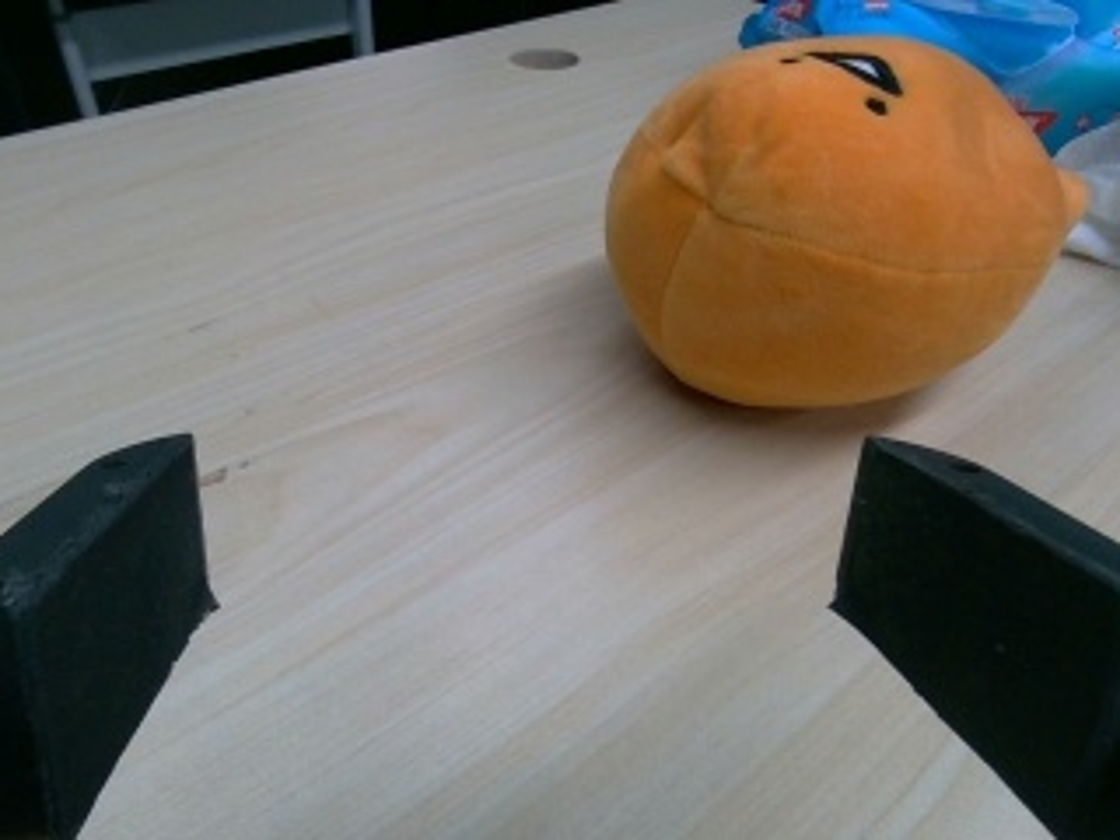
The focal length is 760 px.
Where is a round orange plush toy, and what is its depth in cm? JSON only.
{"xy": [848, 204], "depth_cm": 18.8}
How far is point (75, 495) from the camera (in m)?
0.078
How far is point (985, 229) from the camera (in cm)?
19.4
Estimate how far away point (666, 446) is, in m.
0.246
